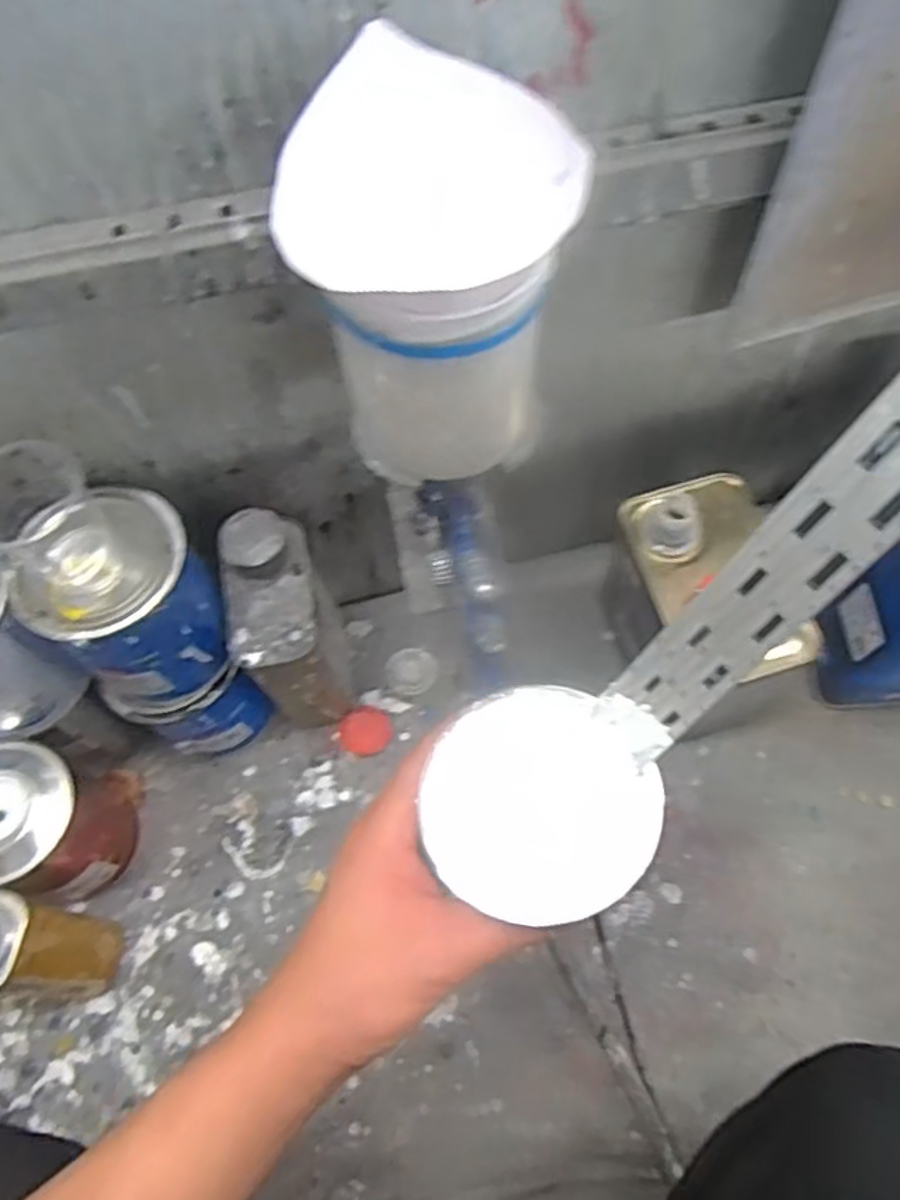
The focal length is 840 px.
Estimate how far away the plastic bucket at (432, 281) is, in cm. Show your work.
Opposite edges: (394, 26), (394, 483)
Physical span ≈ 19.5 cm
Span in the image = 483 - 26 = 457 px
Distance from the camera = focal length × physical span / span in the image = 840 × 19.5 / 457 = 35.8 cm
